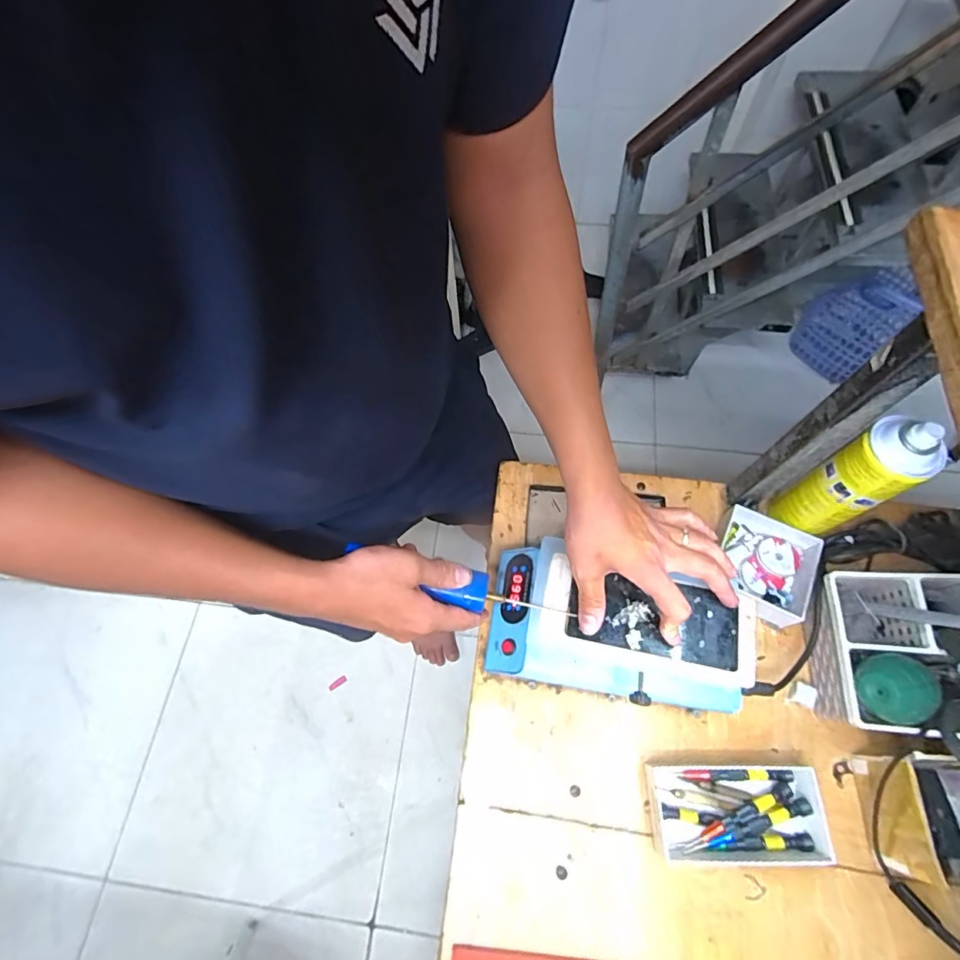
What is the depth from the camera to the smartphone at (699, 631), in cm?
45.0
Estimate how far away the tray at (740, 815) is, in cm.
48.9
